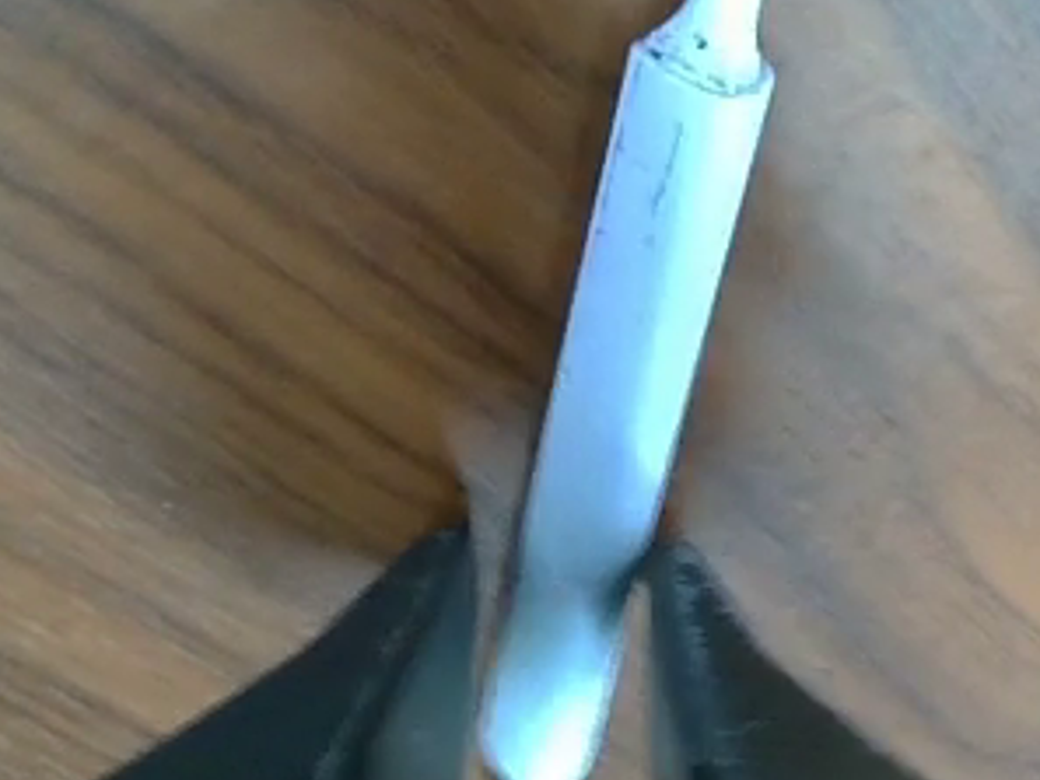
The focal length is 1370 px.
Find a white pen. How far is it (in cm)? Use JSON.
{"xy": [698, 78], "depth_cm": 11.7}
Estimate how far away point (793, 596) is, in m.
0.16
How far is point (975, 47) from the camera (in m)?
0.12
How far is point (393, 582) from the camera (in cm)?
12.6
